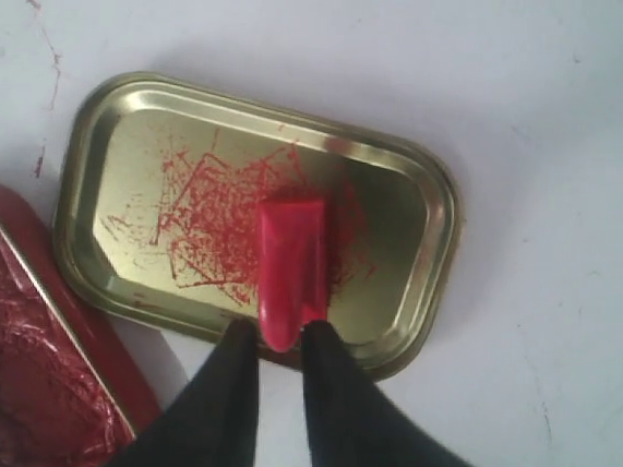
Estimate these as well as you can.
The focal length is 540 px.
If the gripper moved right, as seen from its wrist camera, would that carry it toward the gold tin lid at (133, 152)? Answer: No
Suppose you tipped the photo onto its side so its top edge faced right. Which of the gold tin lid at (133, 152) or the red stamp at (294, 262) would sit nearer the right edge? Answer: The gold tin lid
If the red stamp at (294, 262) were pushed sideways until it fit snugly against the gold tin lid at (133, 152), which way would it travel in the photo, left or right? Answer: Left
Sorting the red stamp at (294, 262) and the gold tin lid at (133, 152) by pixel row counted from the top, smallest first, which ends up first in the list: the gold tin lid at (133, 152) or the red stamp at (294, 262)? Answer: The gold tin lid
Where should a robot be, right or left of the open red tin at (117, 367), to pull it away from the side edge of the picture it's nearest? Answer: Right
